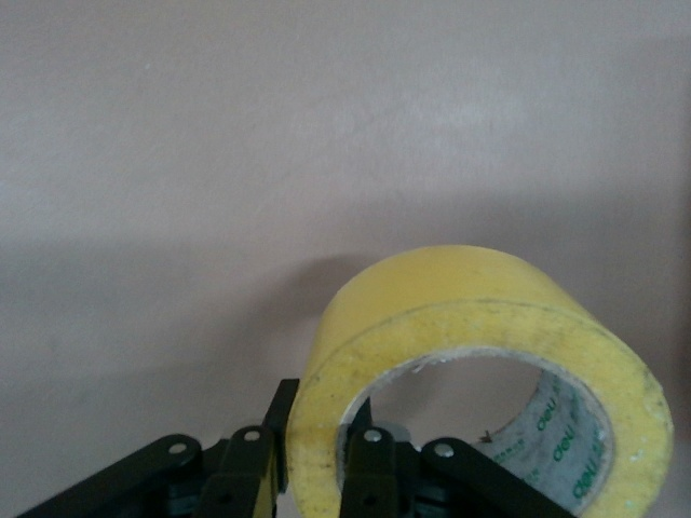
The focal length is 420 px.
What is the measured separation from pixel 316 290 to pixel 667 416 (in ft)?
0.486

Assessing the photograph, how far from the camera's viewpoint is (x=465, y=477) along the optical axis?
10.0cm

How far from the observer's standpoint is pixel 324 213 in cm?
21.1

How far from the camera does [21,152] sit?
182 millimetres

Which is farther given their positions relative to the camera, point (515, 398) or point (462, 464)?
point (515, 398)

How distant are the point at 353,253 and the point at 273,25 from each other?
0.115 meters

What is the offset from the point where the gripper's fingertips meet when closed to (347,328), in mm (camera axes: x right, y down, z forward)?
(10, -44, -49)

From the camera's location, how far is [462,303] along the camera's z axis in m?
0.103

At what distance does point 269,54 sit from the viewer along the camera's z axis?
0.645 ft

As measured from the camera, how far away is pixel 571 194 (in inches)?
9.48

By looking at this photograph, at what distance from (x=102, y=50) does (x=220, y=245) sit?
0.099 m

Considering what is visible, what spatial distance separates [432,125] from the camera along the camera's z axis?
217 millimetres

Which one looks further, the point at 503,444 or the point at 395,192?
the point at 395,192

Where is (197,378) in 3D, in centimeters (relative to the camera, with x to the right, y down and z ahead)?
(-7.7, 5.8, 21.1)

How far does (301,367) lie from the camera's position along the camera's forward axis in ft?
0.721

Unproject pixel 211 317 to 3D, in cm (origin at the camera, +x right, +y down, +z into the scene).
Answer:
(-6.9, 2.7, 20.8)

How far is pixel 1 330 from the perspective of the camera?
0.625ft

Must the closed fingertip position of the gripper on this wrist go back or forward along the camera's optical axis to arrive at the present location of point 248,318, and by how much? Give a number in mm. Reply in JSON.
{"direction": "forward", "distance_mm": 47}

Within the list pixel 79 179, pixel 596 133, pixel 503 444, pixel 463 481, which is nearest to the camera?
pixel 463 481

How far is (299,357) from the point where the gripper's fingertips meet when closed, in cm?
5.8

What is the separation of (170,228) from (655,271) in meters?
0.286

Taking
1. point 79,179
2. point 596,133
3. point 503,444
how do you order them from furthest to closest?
point 596,133, point 79,179, point 503,444

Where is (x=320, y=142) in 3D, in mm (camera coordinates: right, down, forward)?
(-14, -60, 207)

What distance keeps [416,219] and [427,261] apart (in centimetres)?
9.8

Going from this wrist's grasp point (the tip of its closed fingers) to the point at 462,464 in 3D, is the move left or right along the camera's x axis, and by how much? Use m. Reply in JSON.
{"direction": "right", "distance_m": 0.039}

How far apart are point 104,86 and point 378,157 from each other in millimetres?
130

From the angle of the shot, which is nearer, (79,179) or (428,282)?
(428,282)
